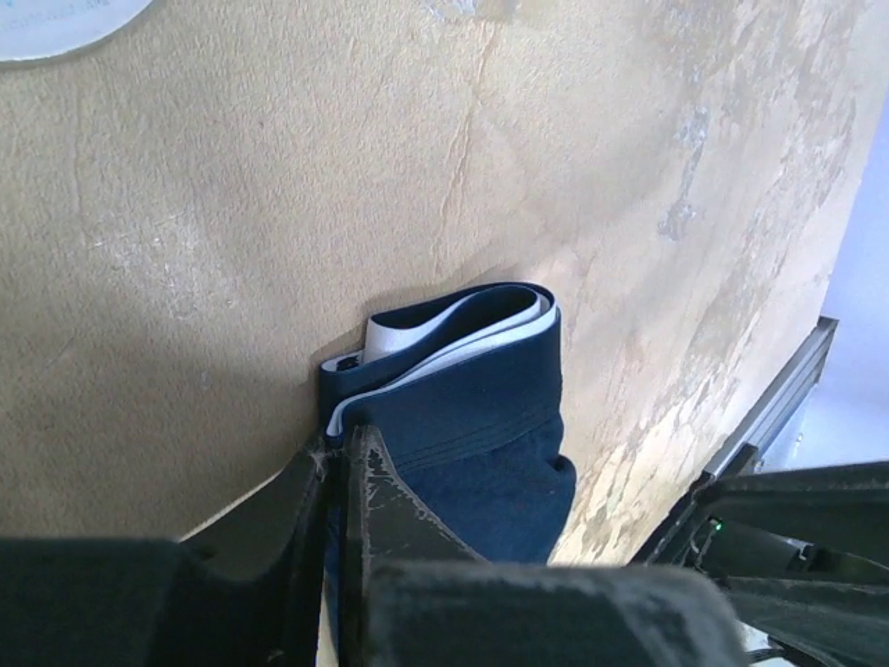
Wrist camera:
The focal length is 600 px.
Is the fabric seen at (x=447, y=381) left or right of the robot hand? Tell me briefly. Right, as far as I can tell.
In the approach direction, what's the distance between the fingertips and the fabric seen at (x=447, y=381), in mm? A rough figure will do. Tell me briefly. I'd say 16 millimetres.
